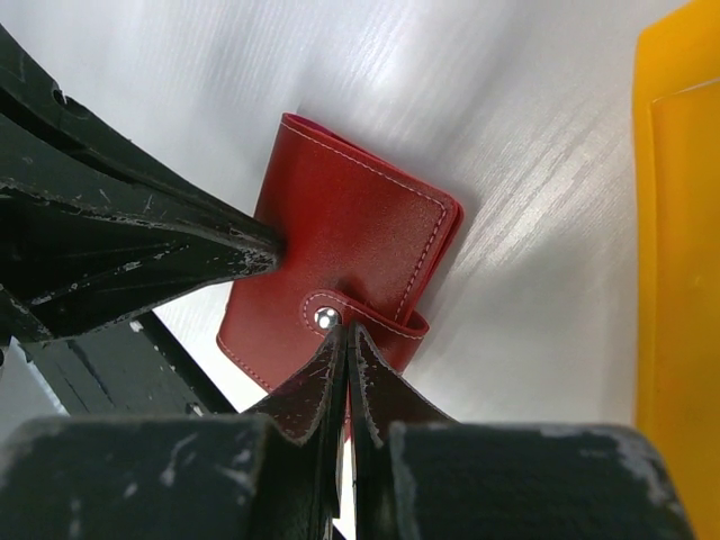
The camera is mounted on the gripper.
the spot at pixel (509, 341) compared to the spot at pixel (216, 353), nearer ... spot at pixel (509, 341)
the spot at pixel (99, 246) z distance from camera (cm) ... 13.4
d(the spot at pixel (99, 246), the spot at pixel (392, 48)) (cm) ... 11.4
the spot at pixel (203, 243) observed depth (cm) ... 14.6
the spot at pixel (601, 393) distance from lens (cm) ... 13.2
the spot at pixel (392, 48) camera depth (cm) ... 14.8
